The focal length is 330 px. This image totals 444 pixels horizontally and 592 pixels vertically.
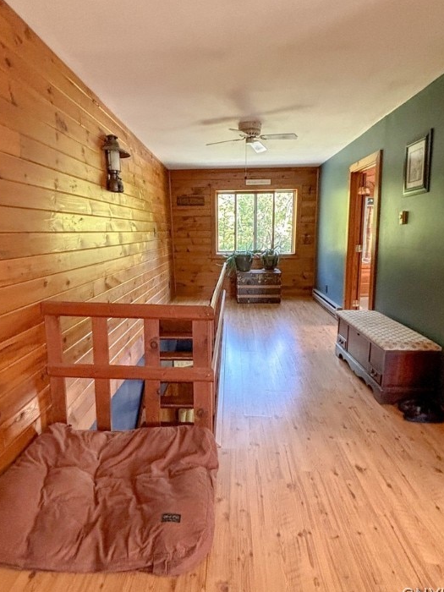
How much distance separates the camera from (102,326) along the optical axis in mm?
1885

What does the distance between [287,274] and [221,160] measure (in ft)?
8.30

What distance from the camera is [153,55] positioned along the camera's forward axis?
6.92ft

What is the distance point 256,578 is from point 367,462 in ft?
3.19

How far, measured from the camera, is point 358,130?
12.8ft

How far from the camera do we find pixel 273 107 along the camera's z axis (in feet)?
10.1

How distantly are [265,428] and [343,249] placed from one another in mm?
3362

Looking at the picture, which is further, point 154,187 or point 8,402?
point 154,187

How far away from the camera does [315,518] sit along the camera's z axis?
5.22 ft

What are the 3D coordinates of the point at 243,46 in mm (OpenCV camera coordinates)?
(135, -1542, 2019)

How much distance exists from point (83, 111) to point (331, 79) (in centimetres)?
190

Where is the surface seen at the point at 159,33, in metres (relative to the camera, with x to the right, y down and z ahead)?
(-0.36, -1.51, 1.87)

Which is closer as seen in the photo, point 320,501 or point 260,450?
point 320,501

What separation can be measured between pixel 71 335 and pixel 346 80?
9.12 feet

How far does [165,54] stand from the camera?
210cm

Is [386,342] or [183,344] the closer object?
[386,342]

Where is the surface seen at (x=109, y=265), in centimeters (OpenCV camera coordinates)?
(-102, -28, 298)

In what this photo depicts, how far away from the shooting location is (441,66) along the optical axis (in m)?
2.33

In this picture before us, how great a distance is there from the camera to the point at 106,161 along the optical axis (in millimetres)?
2864

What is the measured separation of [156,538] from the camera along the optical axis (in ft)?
4.38

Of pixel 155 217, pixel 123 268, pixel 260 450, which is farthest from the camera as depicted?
pixel 155 217

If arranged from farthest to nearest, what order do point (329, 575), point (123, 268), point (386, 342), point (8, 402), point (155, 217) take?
point (155, 217) > point (123, 268) > point (386, 342) > point (8, 402) > point (329, 575)

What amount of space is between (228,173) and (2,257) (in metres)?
5.38
